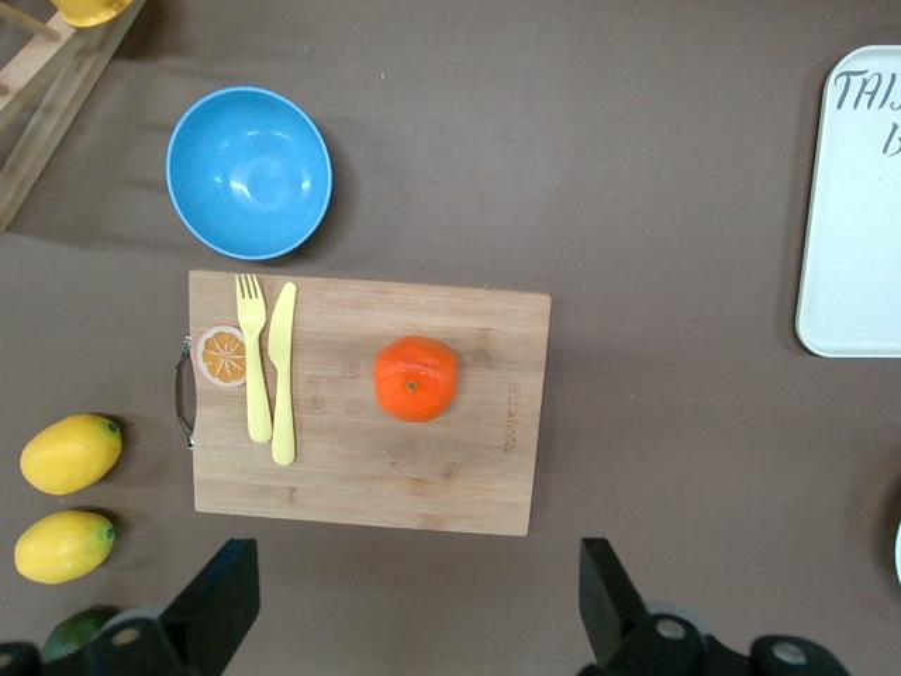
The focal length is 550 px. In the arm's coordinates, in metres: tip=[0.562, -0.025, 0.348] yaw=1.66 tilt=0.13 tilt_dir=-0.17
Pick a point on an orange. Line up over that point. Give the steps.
Orange: at (414, 372)
Going straight down, the gripper lands at: (455, 333)
Error right in the image ~ -0.032 m
Error up in the image ~ -0.020 m
Image right, in the arm's axes = (cos(yaw), sin(yaw)) = (cos(1.66), sin(1.66)) = (-0.089, 0.996)
Image up, in the arm's axes = (-sin(yaw), cos(yaw)) = (-0.996, -0.089)
Move = error right * image right + error up * image up = -0.032 * (-0.089, 0.996) + (-0.020) * (-0.996, -0.089) = (0.023, -0.030) m
Goal = tip + move = (0.562, -0.025) + (0.023, -0.030) = (0.585, -0.055) m
Length of the move = sqrt(0.023**2 + (-0.030)**2) = 0.038 m
Already lined up (within 0.02 m)? 0.038 >= 0.02, so no
